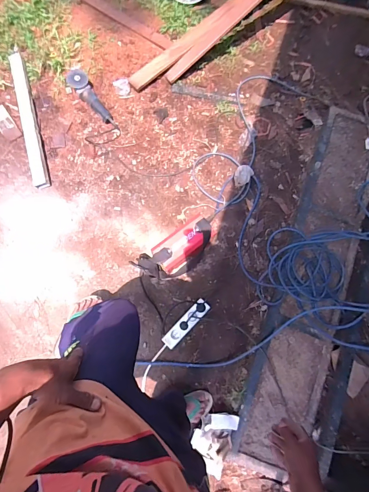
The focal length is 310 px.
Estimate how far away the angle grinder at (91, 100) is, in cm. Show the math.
Edges: (66, 75), (117, 127)
Actual size ~ 34.7 cm
Size in pixels = sqrt((117 - 66)**2 + (127 - 75)**2) = 73 px
Depth = focal length * actual size / size in pixels = 310 * 34.7 / 73 = 147.4 cm
